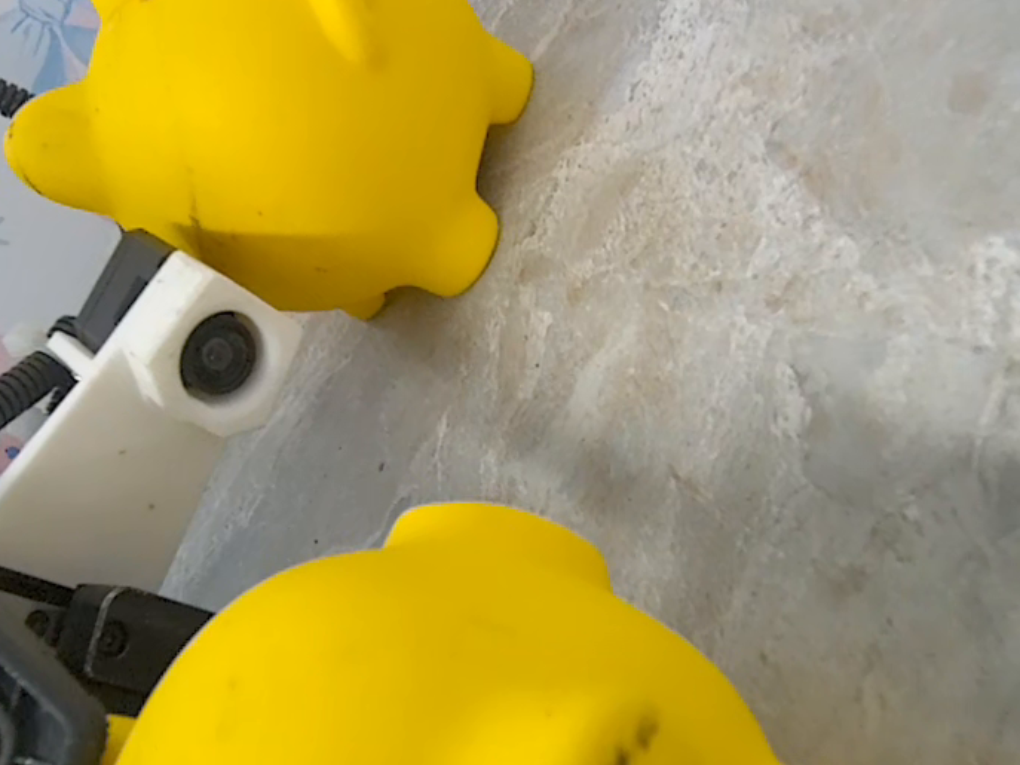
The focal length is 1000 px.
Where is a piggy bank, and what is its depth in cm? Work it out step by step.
Pixel: (290, 97)
Edge pixels: (101, 28), (478, 159)
Size in the image = √((478 − 101)² + (159 − 28)²) = 399 px
Real size ≈ 9.5 cm
Distance = focal length × real size / size in the image = 1000 × 9.5 / 399 = 23.8 cm
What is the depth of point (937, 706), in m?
0.151
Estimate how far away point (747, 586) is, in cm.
18.3
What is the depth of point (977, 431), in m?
0.160
